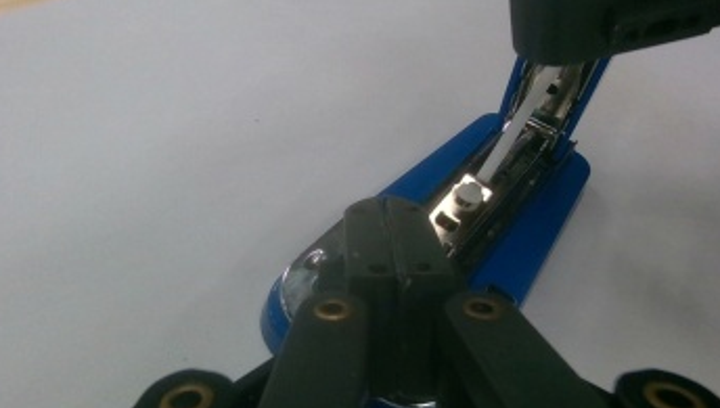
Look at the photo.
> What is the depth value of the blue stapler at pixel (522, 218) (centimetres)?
15.1 cm
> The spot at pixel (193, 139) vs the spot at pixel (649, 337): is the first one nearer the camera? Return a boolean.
false
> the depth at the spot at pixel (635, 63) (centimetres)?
26.5 cm
